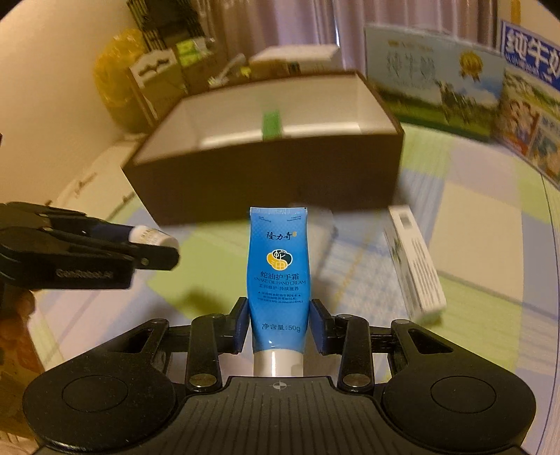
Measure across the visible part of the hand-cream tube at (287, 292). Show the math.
Physical size ≈ 3.5 cm
Opposite edges: (247, 292), (310, 292)
Apparent size = 310 − 247 = 63 px
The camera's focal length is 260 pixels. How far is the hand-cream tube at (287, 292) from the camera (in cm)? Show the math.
Distance = focal length × physical size ÷ apparent size = 260 × 3.5 ÷ 63 = 14.4 cm
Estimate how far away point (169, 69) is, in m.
1.110
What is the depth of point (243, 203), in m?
0.329
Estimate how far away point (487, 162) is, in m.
0.357
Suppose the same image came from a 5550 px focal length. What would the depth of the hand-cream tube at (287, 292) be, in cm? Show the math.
Distance = focal length × physical size ÷ apparent size = 5550 × 3.5 ÷ 63 = 308.3 cm
